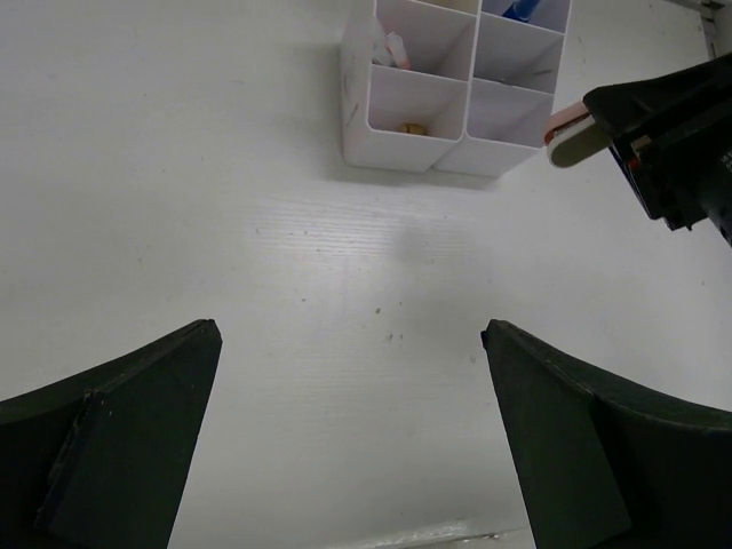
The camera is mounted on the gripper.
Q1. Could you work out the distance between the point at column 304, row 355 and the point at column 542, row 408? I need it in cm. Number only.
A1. 30.5

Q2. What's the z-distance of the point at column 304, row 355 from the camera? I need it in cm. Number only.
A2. 39.0

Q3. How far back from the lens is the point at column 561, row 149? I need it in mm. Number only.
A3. 323

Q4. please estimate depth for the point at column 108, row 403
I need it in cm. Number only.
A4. 8.8

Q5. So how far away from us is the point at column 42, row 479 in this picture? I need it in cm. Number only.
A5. 7.1

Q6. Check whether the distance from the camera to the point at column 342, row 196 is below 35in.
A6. yep

